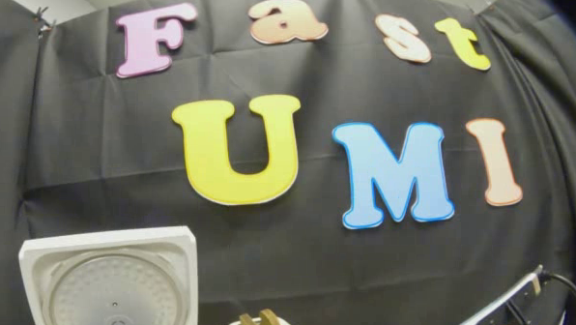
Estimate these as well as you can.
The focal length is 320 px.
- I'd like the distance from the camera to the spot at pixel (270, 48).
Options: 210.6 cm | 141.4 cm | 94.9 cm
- 94.9 cm
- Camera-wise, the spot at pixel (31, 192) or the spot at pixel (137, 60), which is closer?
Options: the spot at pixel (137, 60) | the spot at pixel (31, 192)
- the spot at pixel (31, 192)
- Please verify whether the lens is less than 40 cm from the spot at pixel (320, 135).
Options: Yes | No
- No
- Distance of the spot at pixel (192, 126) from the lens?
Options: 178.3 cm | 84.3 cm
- 84.3 cm
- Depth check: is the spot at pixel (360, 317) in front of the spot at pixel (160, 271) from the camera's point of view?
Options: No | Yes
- No
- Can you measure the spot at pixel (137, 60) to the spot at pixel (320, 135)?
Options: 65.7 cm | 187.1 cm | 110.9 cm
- 65.7 cm
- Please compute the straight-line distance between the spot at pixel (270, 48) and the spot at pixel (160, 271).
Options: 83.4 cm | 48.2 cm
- 83.4 cm
